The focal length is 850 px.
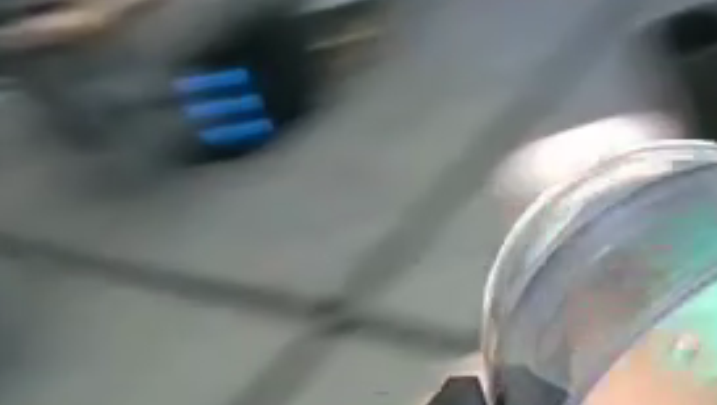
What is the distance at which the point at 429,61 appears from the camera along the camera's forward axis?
3.809 m

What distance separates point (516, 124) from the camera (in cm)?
303.1

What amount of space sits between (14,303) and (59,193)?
0.924 meters

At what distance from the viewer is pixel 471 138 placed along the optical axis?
10.062 ft

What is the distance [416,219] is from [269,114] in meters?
1.193

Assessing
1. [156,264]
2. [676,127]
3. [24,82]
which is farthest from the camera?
[24,82]

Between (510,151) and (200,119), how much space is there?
4.775 ft

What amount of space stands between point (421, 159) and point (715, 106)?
254.4 centimetres

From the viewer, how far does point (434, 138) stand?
10.431 feet

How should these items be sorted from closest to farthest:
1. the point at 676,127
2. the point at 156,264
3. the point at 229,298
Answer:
the point at 676,127, the point at 229,298, the point at 156,264

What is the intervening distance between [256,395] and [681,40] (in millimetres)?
1912

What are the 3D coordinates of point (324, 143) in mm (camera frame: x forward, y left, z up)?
(3543, 134, 238)

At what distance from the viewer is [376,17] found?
456.3 centimetres

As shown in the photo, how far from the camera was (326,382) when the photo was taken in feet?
7.304

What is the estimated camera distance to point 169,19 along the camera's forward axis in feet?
12.686

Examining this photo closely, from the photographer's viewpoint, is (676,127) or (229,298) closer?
(676,127)

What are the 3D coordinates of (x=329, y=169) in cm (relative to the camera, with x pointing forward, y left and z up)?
(330.6, 10.6, 12.2)

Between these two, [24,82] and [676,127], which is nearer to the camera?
[676,127]

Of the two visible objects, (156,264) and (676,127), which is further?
(156,264)

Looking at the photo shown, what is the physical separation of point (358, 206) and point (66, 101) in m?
1.358

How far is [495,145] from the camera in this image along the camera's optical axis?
116.72 inches

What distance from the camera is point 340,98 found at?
152.25 inches

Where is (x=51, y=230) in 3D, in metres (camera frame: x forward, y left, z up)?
(3.875, 1.365, -0.128)
